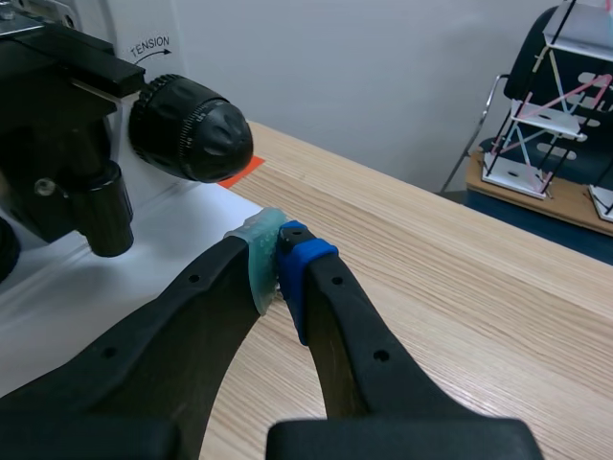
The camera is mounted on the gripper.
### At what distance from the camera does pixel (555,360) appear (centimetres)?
The depth is 27.6 centimetres.

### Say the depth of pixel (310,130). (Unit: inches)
It's roughly 52.6 inches from the lens.

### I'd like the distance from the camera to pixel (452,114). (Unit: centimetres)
120.2 centimetres or so.

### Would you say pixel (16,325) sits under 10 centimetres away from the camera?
Nope.

